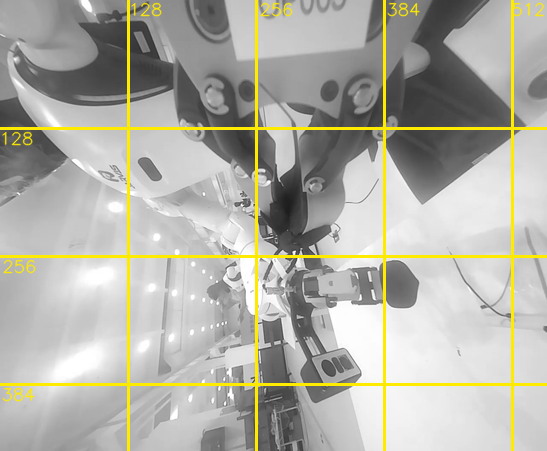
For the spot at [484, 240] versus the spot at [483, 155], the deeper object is the spot at [483, 155].
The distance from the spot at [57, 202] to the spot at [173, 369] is 514 cm.
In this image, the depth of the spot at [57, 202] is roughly 347 cm.
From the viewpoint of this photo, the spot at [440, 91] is 56 cm away.
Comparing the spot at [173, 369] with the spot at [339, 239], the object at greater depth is the spot at [173, 369].
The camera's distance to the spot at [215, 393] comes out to 576 cm.
